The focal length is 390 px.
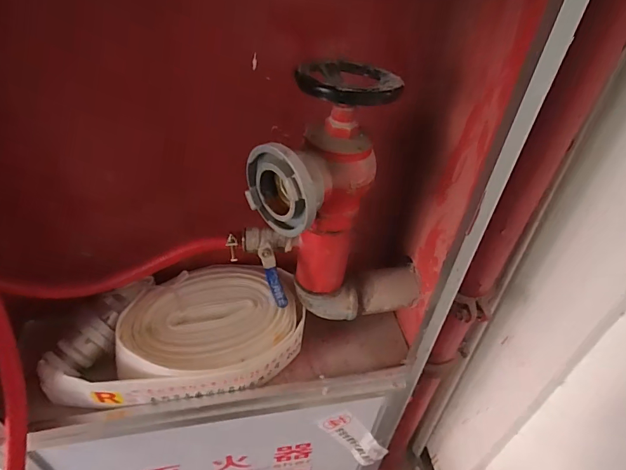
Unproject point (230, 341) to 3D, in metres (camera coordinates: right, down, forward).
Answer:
(-0.130, 0.167, 0.607)

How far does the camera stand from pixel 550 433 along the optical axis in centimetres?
76.8

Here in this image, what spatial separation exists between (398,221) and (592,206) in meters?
0.293

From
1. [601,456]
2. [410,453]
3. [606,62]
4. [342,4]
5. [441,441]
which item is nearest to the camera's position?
[606,62]

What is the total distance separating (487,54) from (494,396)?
2.500 feet

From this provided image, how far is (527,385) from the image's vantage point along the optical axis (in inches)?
31.38

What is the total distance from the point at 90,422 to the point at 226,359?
0.232 meters

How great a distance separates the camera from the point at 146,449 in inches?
41.00

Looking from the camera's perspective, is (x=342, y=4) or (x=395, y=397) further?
(x=395, y=397)

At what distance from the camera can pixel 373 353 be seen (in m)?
0.727

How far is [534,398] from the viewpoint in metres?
0.790

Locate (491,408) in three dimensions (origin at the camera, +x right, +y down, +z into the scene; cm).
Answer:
(42.0, 40.6, 90.9)

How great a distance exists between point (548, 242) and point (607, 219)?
4.34 inches

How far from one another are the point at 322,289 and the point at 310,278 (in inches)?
1.23

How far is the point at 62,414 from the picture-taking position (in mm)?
591

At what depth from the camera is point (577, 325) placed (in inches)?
25.90

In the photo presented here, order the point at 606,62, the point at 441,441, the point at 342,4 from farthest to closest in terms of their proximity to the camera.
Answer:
the point at 441,441, the point at 342,4, the point at 606,62

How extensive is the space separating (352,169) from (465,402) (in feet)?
2.652

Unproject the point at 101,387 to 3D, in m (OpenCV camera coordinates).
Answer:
(-0.307, 0.220, 0.561)

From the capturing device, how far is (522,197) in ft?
1.793

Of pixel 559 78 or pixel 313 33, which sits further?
pixel 313 33

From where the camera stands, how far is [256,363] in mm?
608

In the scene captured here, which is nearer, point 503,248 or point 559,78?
point 559,78
